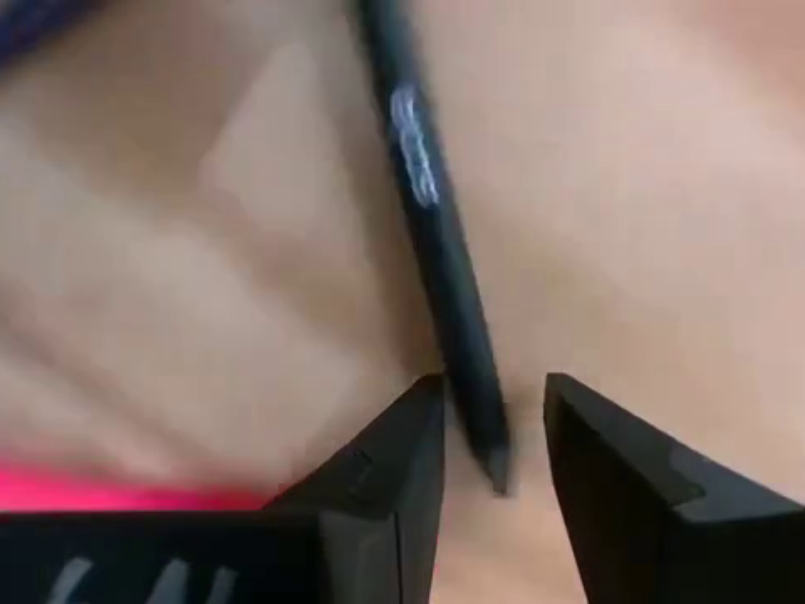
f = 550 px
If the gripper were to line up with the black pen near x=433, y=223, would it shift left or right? left
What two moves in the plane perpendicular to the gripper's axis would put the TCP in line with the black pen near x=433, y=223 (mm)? 14 millimetres to the left, then 33 millimetres up
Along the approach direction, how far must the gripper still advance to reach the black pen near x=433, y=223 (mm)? 9 millimetres
